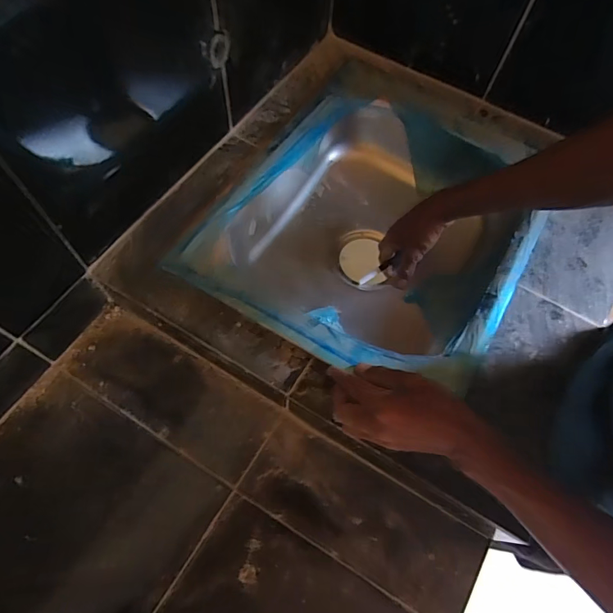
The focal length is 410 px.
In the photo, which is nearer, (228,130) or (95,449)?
(95,449)

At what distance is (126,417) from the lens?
520 millimetres

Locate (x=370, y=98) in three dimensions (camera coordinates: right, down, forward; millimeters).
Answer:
(107, -342, 719)

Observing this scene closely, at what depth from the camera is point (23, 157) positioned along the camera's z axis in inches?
22.71

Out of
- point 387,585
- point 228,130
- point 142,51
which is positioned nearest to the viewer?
point 387,585

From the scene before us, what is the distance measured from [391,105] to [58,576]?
2.668 ft

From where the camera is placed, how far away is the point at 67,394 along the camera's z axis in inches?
20.93

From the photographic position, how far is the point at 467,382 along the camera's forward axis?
1.565 feet

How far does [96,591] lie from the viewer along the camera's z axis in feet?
1.430

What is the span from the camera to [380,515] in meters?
0.486

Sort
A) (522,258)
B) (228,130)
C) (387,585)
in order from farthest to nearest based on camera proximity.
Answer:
1. (228,130)
2. (522,258)
3. (387,585)

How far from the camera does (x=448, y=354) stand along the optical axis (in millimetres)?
488

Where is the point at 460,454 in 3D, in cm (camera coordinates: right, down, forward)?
(14.7, 14.3, 37.9)

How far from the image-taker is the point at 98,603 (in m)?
0.429

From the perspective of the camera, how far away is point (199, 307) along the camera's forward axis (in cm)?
51.2

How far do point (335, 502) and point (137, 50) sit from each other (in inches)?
36.60

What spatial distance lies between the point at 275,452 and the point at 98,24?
851 mm

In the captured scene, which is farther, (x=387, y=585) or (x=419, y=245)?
(x=419, y=245)

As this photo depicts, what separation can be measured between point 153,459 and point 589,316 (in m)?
0.601

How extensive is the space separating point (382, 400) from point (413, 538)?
0.219 meters

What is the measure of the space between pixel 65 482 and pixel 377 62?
810mm

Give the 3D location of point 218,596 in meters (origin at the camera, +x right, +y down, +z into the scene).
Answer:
(-0.099, 0.329, 0.434)
